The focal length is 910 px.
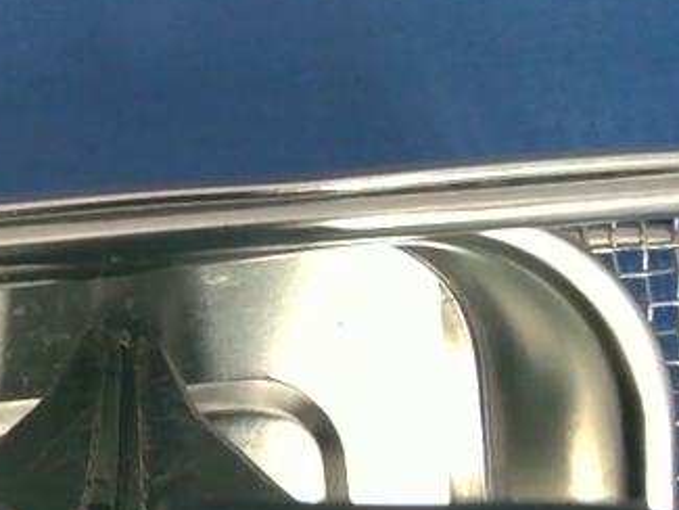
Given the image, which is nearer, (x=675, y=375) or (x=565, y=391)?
(x=565, y=391)

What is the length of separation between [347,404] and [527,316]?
34 millimetres

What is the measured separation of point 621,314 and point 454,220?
4.0 cm

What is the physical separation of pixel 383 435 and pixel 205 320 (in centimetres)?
3.6

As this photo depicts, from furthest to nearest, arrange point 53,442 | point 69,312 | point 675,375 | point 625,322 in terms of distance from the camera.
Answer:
point 675,375
point 69,312
point 625,322
point 53,442

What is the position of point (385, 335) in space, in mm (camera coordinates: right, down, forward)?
(7, 13, 157)

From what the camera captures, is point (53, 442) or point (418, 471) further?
point (418, 471)

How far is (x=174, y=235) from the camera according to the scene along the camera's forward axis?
9.0cm

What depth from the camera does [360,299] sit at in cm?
15.5

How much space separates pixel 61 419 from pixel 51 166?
0.205 ft

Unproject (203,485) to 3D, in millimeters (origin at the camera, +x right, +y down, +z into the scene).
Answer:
(-13, 22, 84)

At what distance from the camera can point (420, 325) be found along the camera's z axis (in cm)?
15.8

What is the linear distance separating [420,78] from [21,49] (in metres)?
0.068

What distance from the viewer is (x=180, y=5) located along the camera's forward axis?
150mm

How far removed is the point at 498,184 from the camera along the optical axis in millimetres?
94

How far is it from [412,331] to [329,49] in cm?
4.9

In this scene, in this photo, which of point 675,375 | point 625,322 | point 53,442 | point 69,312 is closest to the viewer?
point 53,442

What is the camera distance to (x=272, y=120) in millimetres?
155

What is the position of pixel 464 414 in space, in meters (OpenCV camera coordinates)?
(0.020, 0.027, 0.161)

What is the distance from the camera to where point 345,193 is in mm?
92

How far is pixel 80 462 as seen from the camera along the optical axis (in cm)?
8.8

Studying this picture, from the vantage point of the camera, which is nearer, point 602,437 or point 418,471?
point 602,437

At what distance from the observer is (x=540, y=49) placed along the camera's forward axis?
0.162 meters
